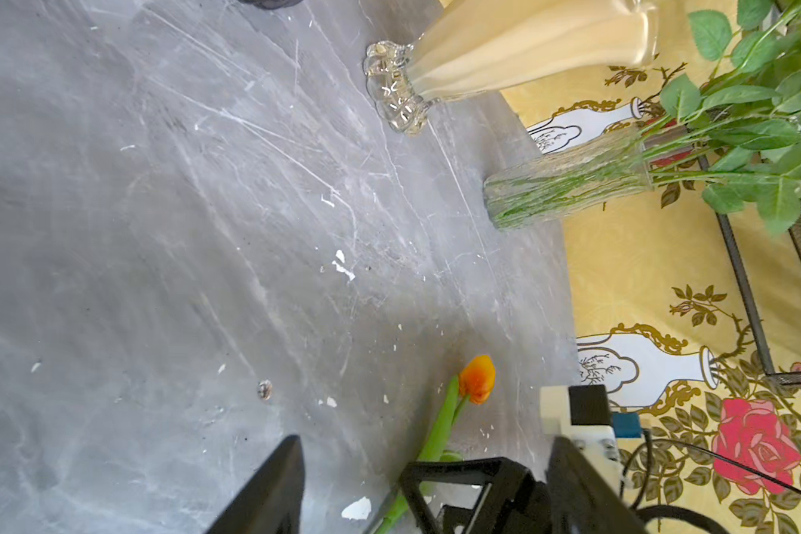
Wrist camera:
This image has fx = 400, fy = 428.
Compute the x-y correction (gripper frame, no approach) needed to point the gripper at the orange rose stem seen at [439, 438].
The gripper should go 1.5 cm to the right and 19.5 cm down.
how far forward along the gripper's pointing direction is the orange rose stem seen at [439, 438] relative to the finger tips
It's 15.4 cm.
